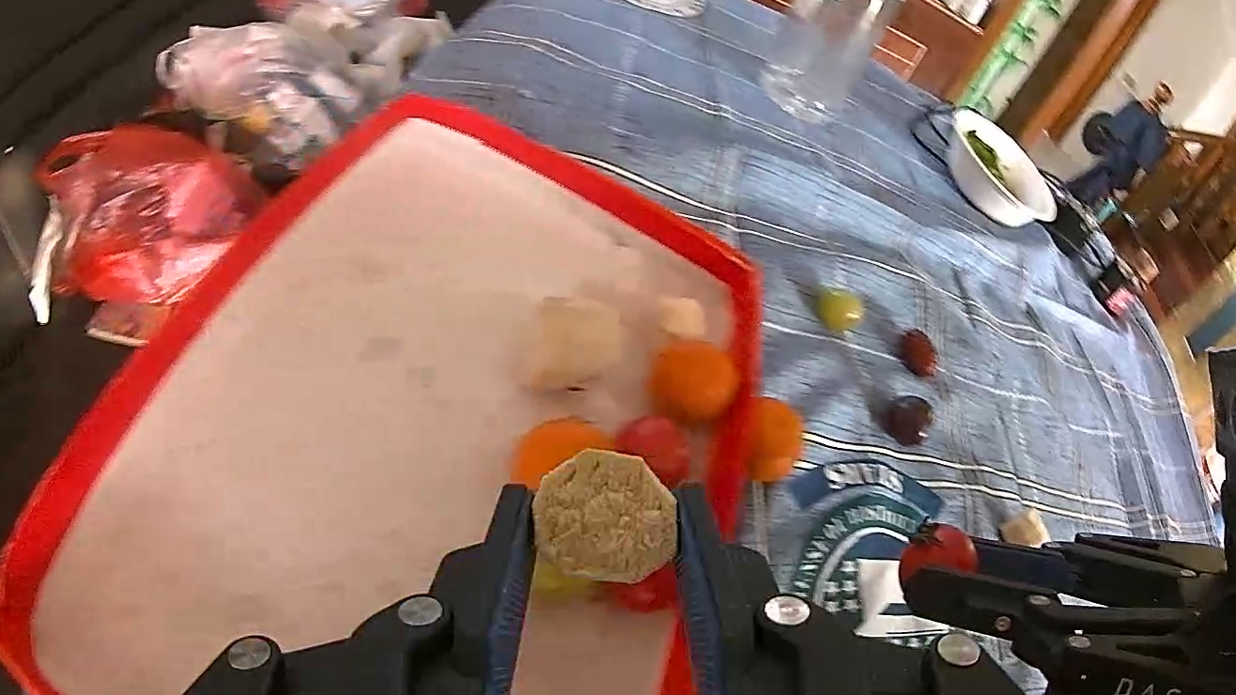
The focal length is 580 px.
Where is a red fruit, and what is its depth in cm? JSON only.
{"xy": [654, 438], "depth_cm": 20.5}
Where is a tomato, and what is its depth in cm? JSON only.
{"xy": [658, 590], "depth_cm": 18.0}
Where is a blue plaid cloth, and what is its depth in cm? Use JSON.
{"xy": [1055, 403], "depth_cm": 35.1}
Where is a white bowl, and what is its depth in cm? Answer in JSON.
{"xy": [1024, 200], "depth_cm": 48.6}
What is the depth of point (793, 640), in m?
0.071
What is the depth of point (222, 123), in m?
0.589
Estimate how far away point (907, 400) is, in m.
0.278
